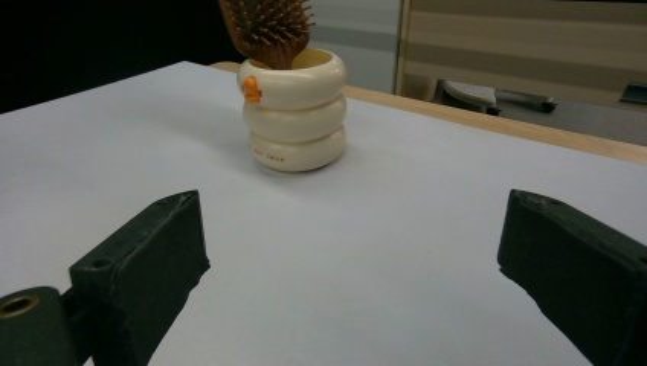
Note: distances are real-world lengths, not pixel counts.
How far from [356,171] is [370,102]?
176 mm

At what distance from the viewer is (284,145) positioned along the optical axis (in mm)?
308

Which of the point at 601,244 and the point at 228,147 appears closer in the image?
the point at 601,244

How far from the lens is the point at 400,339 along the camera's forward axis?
18.8 centimetres

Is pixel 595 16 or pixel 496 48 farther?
pixel 496 48

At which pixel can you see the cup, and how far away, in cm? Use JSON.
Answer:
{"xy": [293, 110], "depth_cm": 28.8}

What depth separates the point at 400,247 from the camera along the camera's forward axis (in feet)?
0.801

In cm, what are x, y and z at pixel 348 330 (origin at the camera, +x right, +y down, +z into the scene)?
(1.5, 8.6, 19.3)

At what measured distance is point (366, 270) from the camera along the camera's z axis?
0.749ft

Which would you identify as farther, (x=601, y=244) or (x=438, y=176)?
(x=438, y=176)

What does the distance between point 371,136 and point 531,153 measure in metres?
0.170

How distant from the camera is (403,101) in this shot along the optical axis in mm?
524

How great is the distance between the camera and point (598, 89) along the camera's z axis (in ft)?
3.759

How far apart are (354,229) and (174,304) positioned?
0.640 ft

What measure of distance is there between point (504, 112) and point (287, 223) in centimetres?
195.5

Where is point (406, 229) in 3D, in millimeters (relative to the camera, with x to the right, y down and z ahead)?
(66, 37, 260)

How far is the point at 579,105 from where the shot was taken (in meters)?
1.903

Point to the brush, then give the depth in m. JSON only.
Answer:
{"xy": [269, 28], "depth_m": 0.296}

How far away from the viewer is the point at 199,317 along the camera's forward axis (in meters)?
0.201
